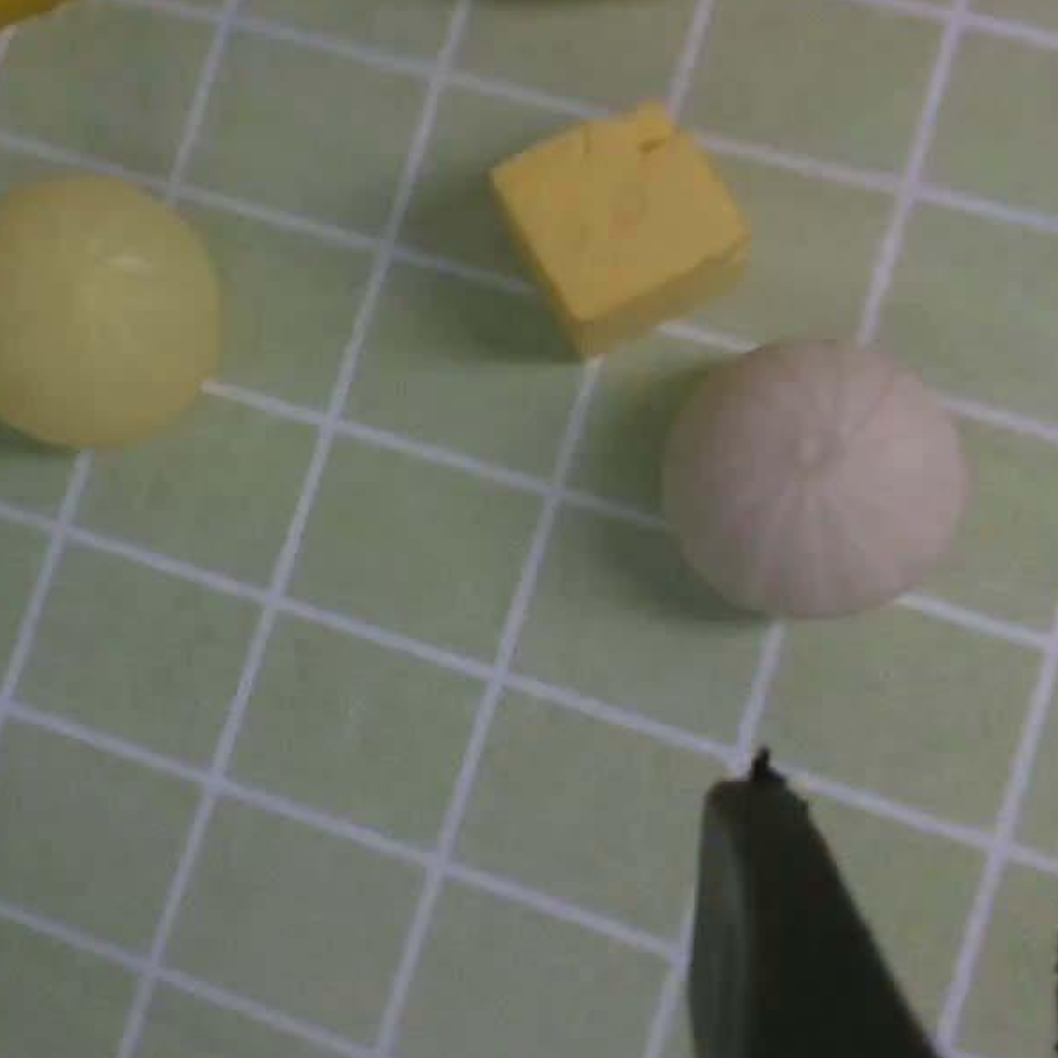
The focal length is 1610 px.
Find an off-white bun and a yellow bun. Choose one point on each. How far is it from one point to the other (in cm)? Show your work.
Off-white bun: pixel (816, 457), depth ≈ 28.0 cm
Yellow bun: pixel (79, 297), depth ≈ 31.3 cm
Offset across the image ≈ 13.6 cm
Depth offset = 31.3 − 28.0 = 3.3 cm
Distance = √(offset across the image² + depth offset²) = √(13.6² + 3.3²) = 14.0 cm
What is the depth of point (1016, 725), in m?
0.306
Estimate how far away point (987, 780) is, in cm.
30.5
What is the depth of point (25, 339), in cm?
31.5
